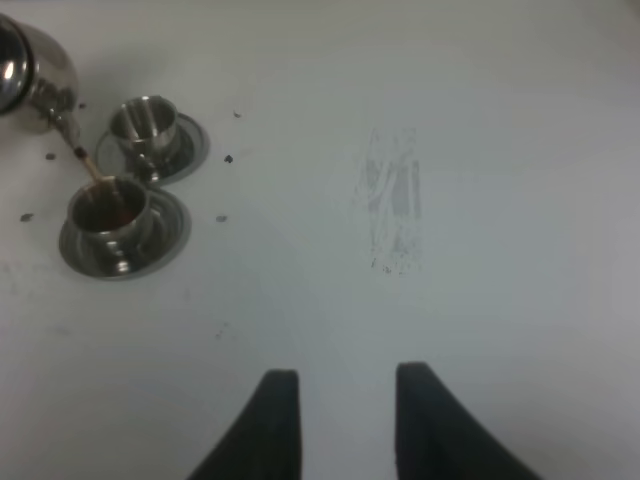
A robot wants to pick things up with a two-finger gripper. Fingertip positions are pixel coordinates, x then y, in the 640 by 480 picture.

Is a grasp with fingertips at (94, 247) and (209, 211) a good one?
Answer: No

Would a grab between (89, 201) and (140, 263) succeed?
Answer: Yes

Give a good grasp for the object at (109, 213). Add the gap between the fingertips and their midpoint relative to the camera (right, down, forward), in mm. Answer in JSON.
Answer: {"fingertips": [[50, 240], [167, 204]], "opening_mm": 90, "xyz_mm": [-161, -17, 470]}

